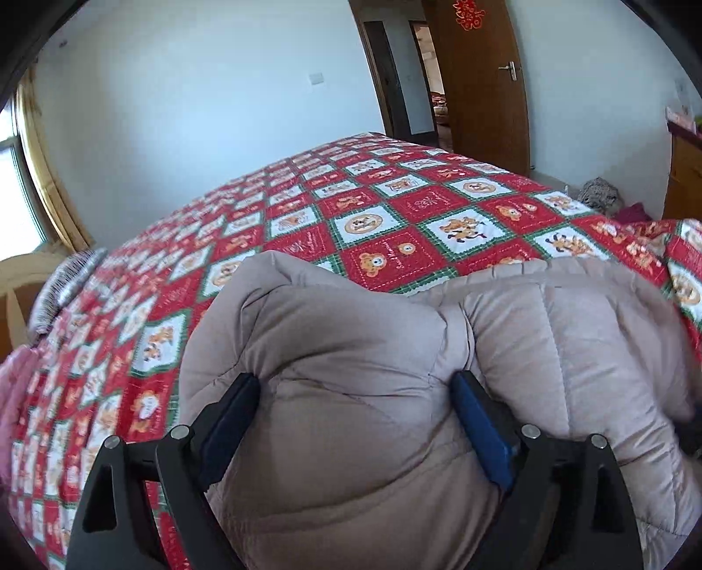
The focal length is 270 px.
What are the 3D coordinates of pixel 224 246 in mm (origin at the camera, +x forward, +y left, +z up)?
(353, 187, 82)

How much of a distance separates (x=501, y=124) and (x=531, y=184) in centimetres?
186.3

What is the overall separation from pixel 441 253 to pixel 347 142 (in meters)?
0.848

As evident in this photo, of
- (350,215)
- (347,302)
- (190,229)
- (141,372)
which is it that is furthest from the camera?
(190,229)

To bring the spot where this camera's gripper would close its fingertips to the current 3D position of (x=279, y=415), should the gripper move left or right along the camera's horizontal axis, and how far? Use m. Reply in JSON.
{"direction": "left", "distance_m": 0.030}

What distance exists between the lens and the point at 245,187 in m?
0.713

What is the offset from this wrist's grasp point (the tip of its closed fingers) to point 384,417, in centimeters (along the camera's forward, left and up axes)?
(-3.1, -1.2, -1.0)

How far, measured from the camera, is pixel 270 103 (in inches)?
55.65

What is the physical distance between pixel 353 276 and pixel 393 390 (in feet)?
0.428

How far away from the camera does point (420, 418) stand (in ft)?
0.330

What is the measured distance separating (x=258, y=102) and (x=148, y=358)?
1894 mm

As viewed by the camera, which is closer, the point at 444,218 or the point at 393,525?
the point at 393,525

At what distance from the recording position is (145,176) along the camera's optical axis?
4.413ft

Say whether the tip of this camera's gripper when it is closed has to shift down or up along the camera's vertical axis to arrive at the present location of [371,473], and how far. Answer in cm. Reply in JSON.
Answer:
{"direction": "down", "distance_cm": 2.9}

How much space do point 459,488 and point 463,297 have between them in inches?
3.82

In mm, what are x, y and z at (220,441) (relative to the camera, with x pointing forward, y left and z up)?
(73, 44, -46)

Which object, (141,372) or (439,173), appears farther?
(439,173)

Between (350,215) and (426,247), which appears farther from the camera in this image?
(350,215)

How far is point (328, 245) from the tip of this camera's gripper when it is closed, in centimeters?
17.2

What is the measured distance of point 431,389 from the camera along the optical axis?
4.28 inches

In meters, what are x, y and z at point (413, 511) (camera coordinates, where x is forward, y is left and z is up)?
(0.074, -0.021, -0.074)

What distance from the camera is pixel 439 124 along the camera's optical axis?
313.3cm

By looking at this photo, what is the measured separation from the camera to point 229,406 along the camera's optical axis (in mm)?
86

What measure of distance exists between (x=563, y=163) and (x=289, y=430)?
205.1 centimetres

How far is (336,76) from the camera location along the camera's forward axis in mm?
1414

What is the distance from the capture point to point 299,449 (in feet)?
0.300

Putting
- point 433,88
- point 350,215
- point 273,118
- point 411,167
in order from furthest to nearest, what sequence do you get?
point 433,88, point 273,118, point 411,167, point 350,215
